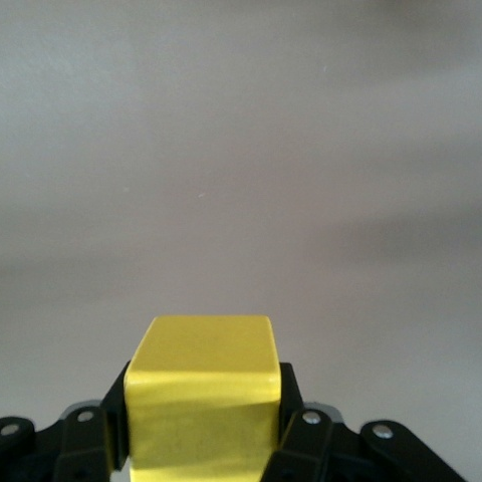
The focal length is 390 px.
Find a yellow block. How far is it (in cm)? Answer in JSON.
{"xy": [202, 381], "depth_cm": 13.6}
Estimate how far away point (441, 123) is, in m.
0.451
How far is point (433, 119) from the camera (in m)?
0.451
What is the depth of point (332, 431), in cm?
10.9
